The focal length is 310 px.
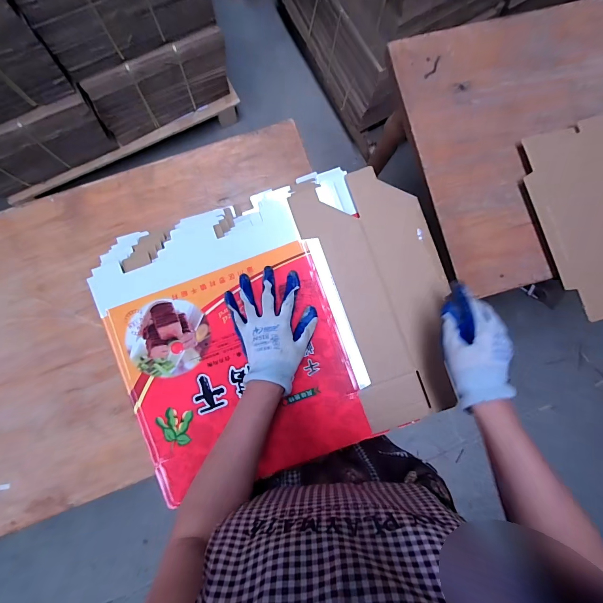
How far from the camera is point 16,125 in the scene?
1.00 m

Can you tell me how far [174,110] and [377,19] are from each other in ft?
2.61

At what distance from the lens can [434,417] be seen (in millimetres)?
1451

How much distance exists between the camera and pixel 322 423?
501mm

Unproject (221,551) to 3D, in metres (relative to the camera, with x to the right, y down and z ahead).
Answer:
(-0.073, 0.226, 0.269)

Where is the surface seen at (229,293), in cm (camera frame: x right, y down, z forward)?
(-11.9, -1.3, 50.6)

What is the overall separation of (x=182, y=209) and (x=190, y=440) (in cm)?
45.3

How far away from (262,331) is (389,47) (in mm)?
680

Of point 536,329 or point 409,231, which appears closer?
point 409,231

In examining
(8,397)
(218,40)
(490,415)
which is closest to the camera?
(490,415)

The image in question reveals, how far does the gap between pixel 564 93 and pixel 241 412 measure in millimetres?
952

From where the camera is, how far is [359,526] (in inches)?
10.84

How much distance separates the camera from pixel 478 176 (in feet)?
2.29

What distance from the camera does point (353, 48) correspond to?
3.810ft

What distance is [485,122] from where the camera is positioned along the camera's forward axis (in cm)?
70.9

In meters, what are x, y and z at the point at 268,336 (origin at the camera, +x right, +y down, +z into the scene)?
(-0.051, 0.054, 0.470)

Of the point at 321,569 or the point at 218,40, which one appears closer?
the point at 321,569

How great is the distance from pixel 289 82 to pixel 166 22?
605mm

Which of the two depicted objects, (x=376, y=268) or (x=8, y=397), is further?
(x=8, y=397)

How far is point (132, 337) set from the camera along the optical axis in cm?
51.0

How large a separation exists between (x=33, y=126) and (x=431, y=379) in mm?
1394

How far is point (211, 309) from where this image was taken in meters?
0.51

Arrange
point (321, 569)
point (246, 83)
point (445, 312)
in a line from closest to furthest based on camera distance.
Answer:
point (321, 569) → point (445, 312) → point (246, 83)
